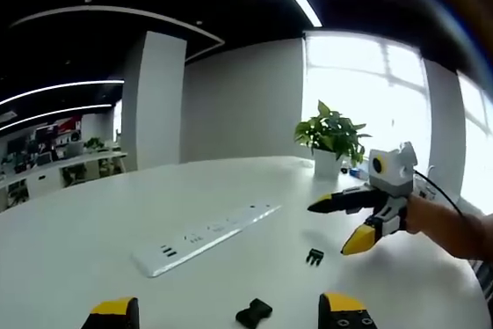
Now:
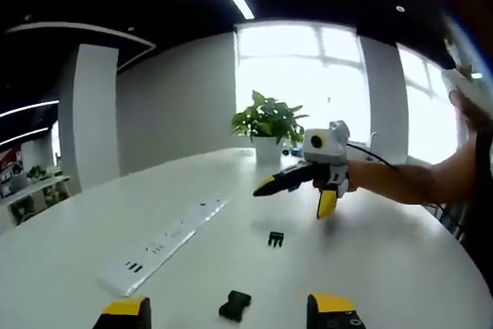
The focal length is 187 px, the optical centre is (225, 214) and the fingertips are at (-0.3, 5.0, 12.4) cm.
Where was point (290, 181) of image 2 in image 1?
[348, 203]
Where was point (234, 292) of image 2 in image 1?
[258, 300]
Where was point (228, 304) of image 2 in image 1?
[249, 311]
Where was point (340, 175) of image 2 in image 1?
[393, 210]
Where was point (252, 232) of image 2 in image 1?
[293, 245]
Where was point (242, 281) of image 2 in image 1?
[268, 292]
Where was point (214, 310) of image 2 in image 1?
[232, 315]
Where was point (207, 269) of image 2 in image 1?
[239, 271]
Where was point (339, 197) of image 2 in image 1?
[388, 234]
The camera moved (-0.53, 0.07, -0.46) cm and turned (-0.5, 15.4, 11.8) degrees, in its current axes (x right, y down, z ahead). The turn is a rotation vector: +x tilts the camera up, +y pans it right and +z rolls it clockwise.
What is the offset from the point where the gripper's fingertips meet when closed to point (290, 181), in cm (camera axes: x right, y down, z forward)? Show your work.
In image 1: (348, 203)
Lens distortion: too large to triangulate
Estimated depth ≈ 32.2 cm
Right of the camera ≈ 11.8 cm
Down from the camera ≈ -5.9 cm
From the fingertips = (right, down, depth) - fingertips = (11.8, -5.9, 32.2) - (-0.3, 5.0, 12.4) = (12.1, -10.9, 19.8) cm
Would the fingertips close on that exact spot? no
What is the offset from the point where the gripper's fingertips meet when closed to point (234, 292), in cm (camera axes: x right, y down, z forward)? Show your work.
In image 1: (258, 300)
Lens distortion: too large to triangulate
Estimated depth ≈ 16.0 cm
Right of the camera ≈ 0.9 cm
Down from the camera ≈ 7.1 cm
From the fingertips = (right, down, depth) - fingertips = (0.9, 7.1, 16.0) - (-0.3, 5.0, 12.4) = (1.2, 2.1, 3.6) cm
Would the fingertips close on that exact spot? no
